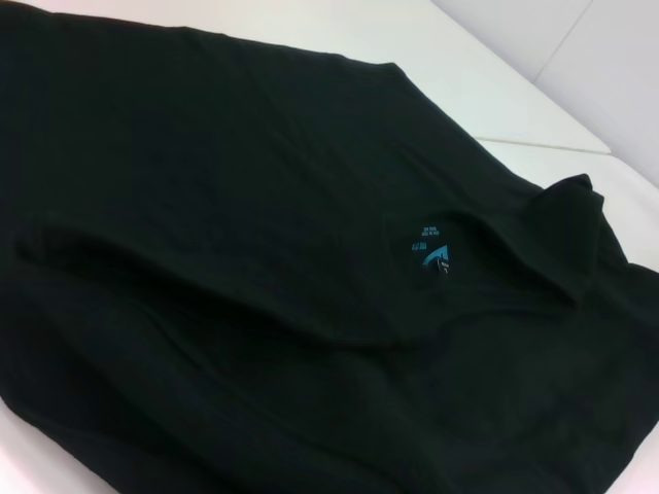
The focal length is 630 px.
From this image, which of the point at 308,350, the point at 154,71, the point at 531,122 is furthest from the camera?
the point at 531,122

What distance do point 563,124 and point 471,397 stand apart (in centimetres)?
65.2

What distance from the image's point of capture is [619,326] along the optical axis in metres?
0.443

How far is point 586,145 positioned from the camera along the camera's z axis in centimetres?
83.4

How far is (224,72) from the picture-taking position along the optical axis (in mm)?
449

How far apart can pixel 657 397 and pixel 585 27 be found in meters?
0.670

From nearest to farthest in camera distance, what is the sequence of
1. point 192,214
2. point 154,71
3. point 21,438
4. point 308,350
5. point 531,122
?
1. point 21,438
2. point 308,350
3. point 192,214
4. point 154,71
5. point 531,122

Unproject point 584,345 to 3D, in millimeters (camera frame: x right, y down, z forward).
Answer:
(169, 61, 410)

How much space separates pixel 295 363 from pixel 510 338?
0.529 ft

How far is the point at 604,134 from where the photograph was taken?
0.898 metres

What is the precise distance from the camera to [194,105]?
39.7cm

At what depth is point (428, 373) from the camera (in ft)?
1.035

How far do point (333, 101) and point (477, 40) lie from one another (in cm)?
59.3

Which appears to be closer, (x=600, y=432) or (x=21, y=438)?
(x=21, y=438)

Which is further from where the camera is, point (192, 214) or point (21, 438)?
point (192, 214)

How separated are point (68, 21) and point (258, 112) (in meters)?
0.132

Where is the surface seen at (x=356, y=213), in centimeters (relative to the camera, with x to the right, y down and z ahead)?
(2.1, -2.3, 38.3)

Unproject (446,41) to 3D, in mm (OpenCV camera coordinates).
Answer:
(175, -298, 897)

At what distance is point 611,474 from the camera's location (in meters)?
0.322

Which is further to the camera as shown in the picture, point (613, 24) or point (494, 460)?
point (613, 24)

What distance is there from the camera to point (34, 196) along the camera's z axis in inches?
10.74

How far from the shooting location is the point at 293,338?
0.913ft

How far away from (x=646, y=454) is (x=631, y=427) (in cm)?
1.6
